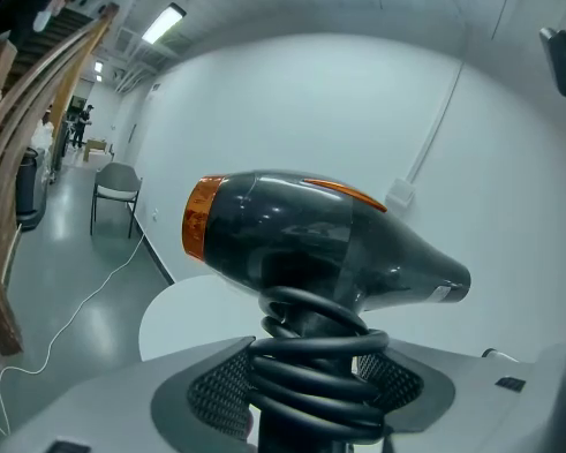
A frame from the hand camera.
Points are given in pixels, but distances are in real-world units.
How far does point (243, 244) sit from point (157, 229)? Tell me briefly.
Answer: Straight-line distance, point (157, 229) to point (243, 244): 191.9 cm.
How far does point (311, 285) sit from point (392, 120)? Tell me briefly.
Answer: Straight-line distance, point (392, 120) to point (311, 285): 82.4 cm.
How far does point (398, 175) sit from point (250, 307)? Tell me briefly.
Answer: Straight-line distance, point (250, 307) to point (398, 175): 72.7 cm.
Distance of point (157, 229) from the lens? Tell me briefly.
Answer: Point (157, 229) appears at a camera distance of 158.2 cm.
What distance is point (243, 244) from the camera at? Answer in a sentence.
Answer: In this image, the depth of point (243, 244) is roughly 9.5 cm.
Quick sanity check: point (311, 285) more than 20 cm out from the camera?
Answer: No.
